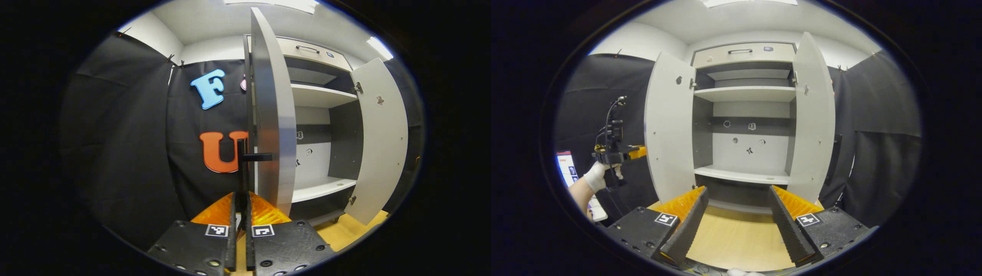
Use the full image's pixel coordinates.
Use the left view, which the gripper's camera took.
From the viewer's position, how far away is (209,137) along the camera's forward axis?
72.5 centimetres

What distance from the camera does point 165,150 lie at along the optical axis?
0.659m

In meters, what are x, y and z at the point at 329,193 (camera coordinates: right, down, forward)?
(0.320, 0.229, 0.341)

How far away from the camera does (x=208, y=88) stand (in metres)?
0.728

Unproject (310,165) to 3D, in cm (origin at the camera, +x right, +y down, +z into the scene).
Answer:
(35.8, 15.5, 57.8)

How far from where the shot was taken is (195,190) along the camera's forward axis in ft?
2.373

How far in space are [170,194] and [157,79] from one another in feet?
2.812

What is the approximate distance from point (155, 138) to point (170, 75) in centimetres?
54.2

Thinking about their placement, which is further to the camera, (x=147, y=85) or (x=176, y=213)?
(x=176, y=213)

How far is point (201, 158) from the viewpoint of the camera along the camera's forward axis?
72.4 centimetres

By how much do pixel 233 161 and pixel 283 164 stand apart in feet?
2.125

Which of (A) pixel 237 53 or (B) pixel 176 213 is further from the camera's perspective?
(A) pixel 237 53

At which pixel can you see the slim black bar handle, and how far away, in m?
(242, 169), 0.121 m

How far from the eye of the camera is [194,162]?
2.359 ft

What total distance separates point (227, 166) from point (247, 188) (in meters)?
0.636

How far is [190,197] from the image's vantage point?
2.367 feet

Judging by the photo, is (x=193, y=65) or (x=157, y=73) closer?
(x=157, y=73)

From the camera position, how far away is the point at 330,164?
557mm
